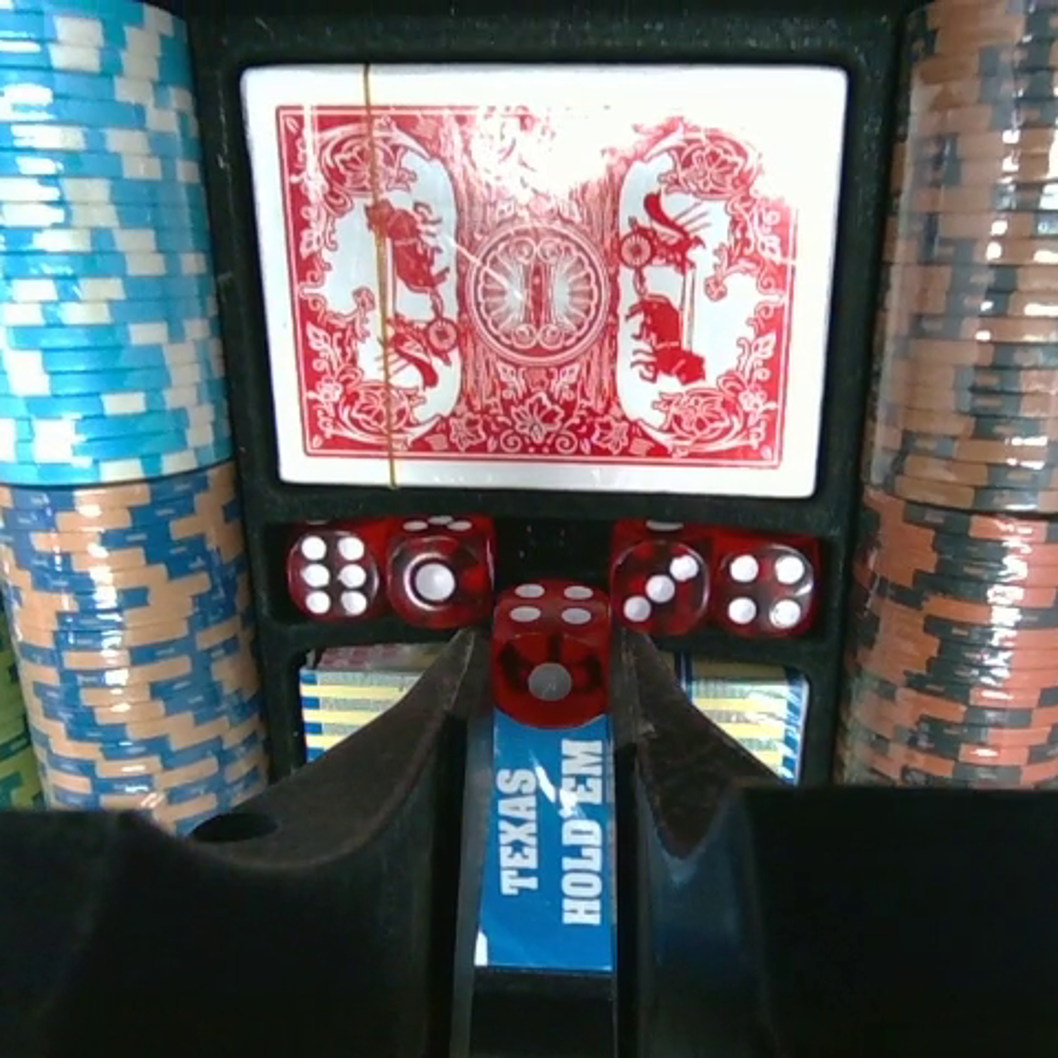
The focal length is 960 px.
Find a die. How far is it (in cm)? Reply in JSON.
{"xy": [549, 651], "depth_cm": 15.0}
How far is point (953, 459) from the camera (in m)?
0.14
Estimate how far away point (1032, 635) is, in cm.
14.0
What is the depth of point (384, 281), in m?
0.15
